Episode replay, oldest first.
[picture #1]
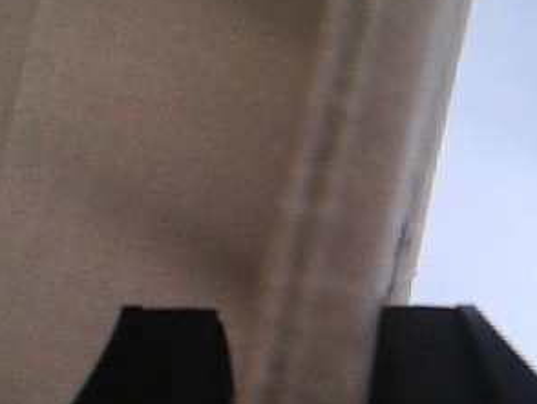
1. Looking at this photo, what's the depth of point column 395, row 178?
77 mm.
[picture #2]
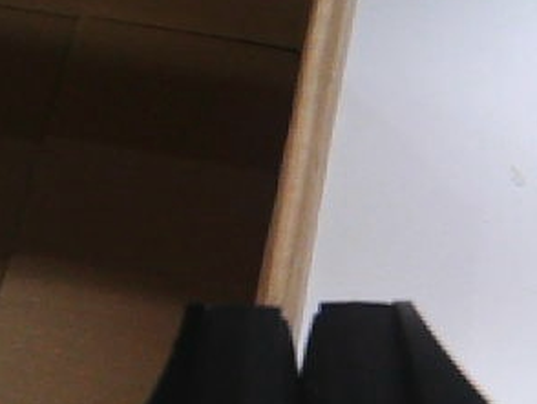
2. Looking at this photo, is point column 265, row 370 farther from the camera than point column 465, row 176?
No.
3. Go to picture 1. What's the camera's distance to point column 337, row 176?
75 mm.
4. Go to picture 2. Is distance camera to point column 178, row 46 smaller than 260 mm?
No.
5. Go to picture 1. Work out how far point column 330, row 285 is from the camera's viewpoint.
80 mm.
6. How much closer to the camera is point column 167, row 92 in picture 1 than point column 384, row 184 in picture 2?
170 mm.
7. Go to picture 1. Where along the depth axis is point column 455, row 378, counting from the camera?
91 mm.
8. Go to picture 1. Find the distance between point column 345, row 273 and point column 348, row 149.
12 mm.
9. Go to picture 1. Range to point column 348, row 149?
74 mm.
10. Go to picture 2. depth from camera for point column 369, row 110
506 mm.
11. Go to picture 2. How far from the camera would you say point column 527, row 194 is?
491 mm.
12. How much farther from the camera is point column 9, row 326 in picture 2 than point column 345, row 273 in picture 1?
343 mm.
